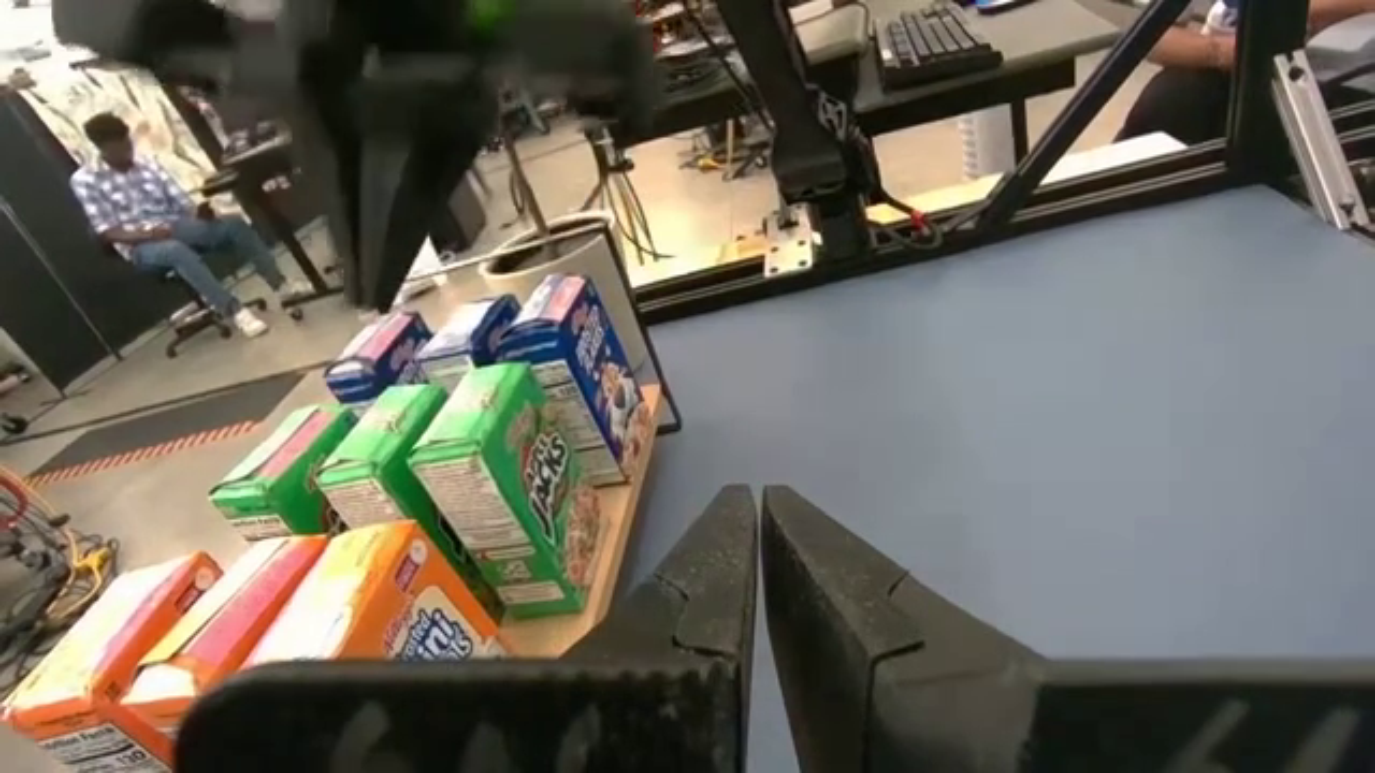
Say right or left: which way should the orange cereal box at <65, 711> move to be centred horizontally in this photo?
right
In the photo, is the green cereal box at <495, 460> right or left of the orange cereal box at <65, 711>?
right
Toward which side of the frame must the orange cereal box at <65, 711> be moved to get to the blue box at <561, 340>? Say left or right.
right
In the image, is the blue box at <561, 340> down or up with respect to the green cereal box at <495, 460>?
up
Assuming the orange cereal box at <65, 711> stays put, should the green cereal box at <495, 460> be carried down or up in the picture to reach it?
down
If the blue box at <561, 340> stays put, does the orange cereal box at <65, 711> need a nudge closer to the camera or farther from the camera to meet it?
farther
